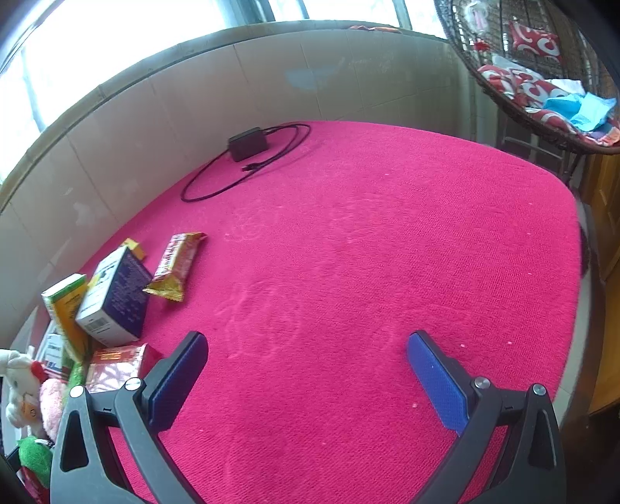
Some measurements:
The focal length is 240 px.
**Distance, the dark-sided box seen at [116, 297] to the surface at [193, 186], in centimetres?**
27.6

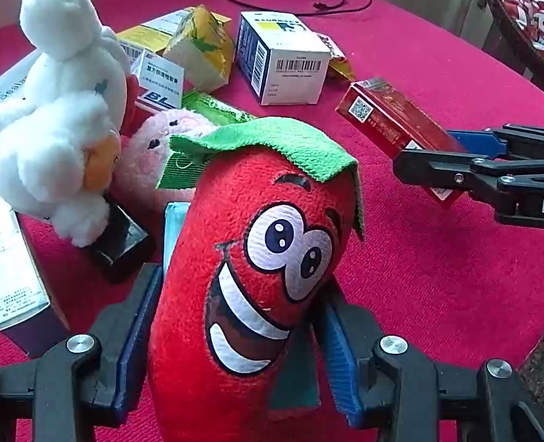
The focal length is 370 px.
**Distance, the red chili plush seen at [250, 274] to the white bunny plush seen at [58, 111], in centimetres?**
10.0

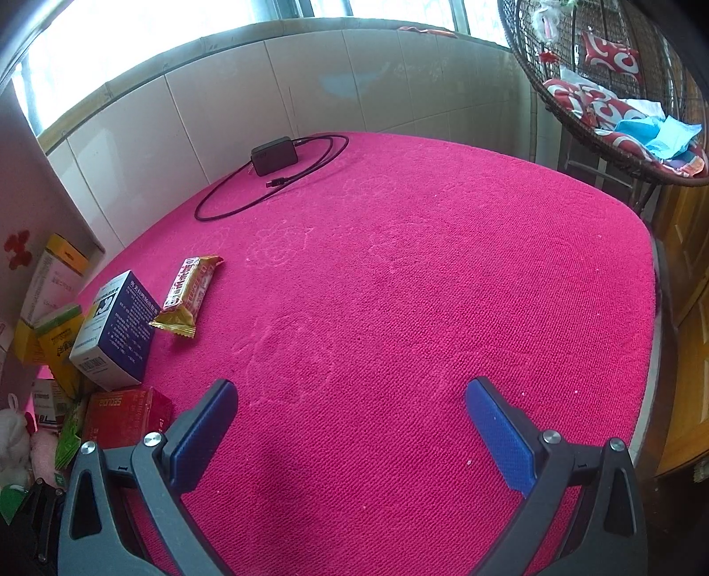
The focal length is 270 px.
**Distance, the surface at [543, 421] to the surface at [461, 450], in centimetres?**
3.9

